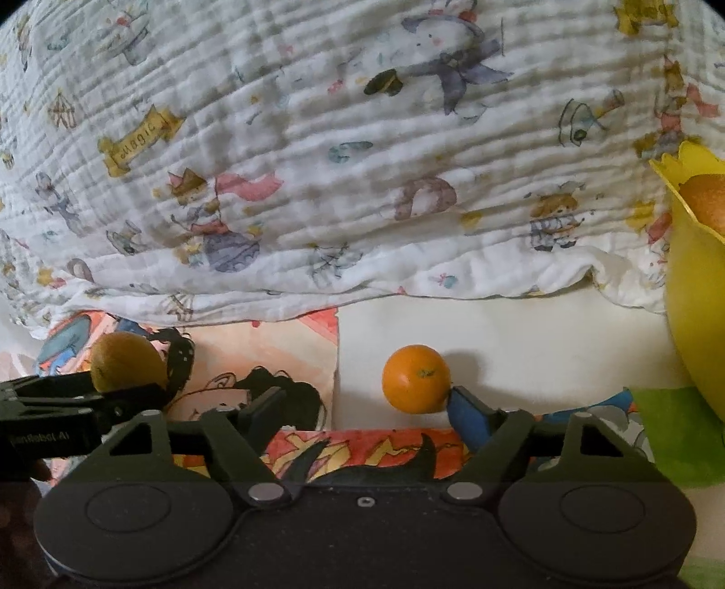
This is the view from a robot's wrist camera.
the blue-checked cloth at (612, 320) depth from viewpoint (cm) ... not in view
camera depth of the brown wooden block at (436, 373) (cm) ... can't see any brown wooden block
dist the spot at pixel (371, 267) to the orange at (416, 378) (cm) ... 9.1
